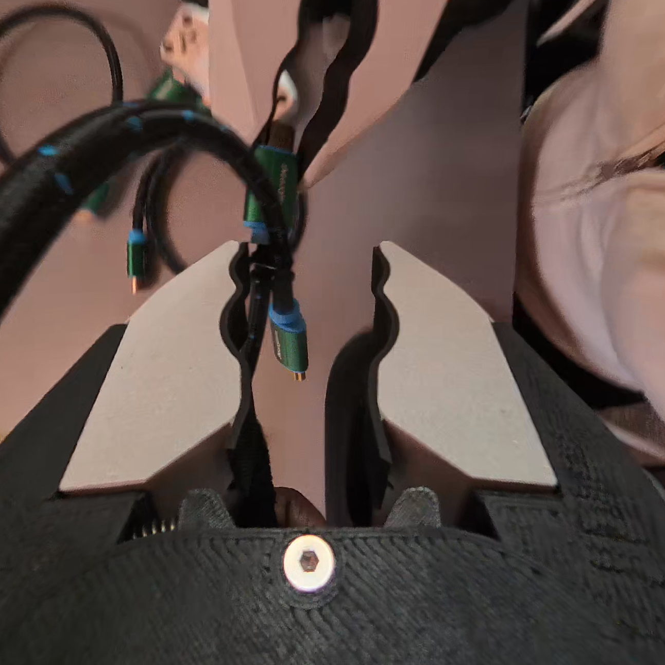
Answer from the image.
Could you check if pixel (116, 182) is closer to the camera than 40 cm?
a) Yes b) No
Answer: a
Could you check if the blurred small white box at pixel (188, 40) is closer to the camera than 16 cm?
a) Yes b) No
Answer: b
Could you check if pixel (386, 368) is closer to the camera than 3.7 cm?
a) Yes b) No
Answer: b
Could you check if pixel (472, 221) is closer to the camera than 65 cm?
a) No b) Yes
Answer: b
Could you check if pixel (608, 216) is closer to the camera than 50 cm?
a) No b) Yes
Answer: b
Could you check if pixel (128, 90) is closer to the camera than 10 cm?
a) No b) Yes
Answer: a
